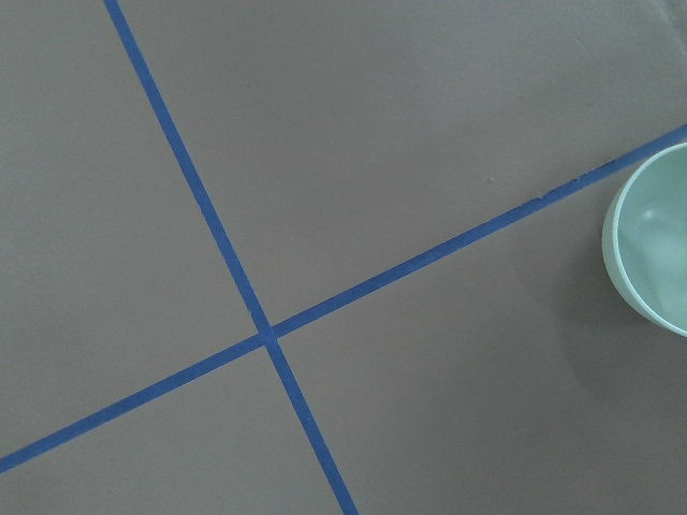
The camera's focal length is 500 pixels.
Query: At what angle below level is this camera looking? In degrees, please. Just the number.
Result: 85
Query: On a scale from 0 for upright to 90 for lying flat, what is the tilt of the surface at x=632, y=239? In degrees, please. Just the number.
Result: 87
